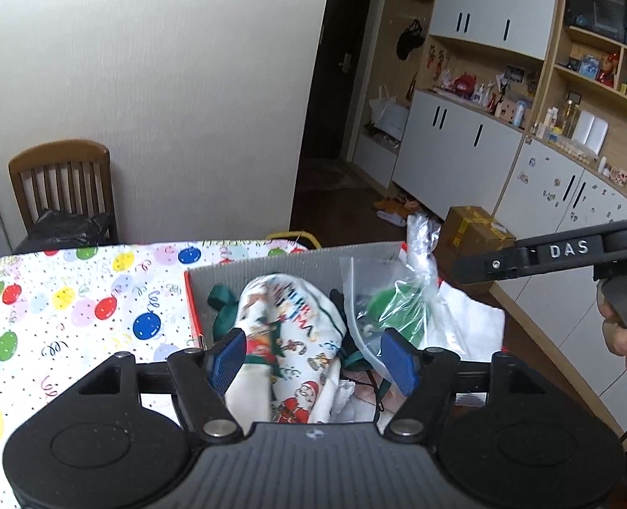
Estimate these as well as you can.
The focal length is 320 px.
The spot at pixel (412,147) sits 2.1 meters from the camera.
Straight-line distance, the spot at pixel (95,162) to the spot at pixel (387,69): 2.5 meters.
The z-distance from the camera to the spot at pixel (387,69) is 2.4 meters.
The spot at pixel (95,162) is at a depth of 0.8 meters.
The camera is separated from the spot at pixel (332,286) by 0.4 meters.
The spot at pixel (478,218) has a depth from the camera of 1.5 meters.
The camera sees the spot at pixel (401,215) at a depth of 2.2 meters.
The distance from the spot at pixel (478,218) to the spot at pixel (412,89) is 1.2 meters.
